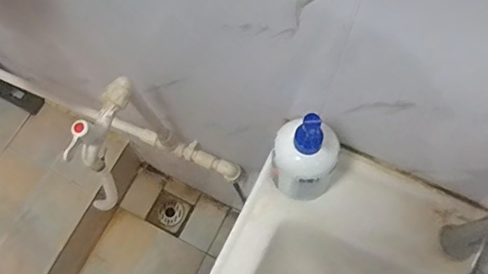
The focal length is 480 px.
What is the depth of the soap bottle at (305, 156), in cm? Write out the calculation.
Opposite edges: (307, 113), (307, 200)
Actual size ≈ 10.2 cm
Size in pixels = 200 - 113 = 87 px
Depth = focal length · actual size / size in pixels = 480 · 10.2 / 87 = 56.3 cm
